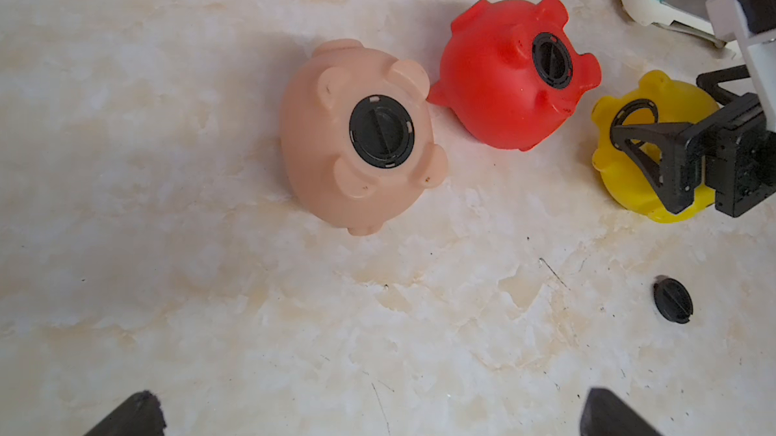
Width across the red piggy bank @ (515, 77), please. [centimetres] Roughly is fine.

12

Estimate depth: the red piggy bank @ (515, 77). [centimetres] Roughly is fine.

32

